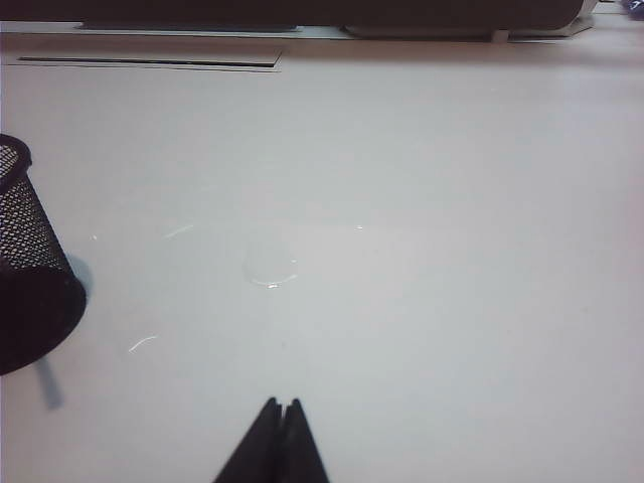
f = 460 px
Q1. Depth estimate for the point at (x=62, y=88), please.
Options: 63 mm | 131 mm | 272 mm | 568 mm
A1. 568 mm

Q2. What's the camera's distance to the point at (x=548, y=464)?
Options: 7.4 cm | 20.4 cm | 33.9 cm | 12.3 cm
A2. 20.4 cm

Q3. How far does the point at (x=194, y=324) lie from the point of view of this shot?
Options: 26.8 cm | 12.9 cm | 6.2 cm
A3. 26.8 cm

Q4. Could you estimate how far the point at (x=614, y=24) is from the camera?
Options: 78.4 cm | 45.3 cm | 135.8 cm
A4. 78.4 cm

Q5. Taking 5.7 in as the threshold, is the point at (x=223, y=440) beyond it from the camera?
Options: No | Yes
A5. Yes

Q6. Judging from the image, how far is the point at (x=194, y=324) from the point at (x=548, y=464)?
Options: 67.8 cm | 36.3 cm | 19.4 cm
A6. 19.4 cm

